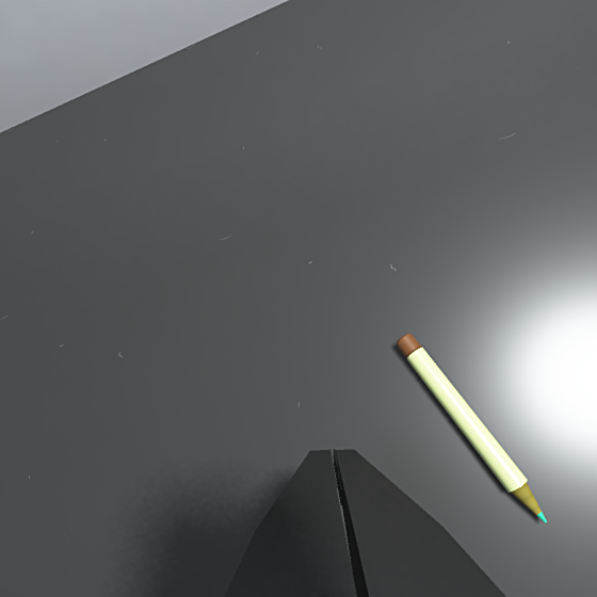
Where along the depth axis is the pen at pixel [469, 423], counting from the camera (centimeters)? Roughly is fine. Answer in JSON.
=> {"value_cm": 22}
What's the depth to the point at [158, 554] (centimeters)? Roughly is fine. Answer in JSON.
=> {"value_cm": 25}
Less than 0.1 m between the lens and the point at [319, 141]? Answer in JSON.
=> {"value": false}
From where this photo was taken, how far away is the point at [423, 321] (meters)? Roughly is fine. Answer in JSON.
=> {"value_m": 0.25}
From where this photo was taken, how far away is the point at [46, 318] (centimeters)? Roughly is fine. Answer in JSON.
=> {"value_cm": 33}
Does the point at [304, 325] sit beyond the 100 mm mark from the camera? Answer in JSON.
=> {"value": true}
